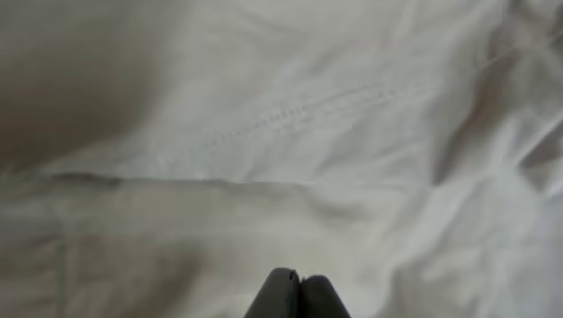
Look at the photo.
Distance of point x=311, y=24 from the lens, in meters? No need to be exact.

0.18 m, roughly.

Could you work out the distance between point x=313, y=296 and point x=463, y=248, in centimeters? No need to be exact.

Estimated: 16 cm.

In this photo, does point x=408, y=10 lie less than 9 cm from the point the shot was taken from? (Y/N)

N

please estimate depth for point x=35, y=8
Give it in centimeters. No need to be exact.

Maybe 16 cm.

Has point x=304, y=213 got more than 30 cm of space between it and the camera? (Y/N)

N

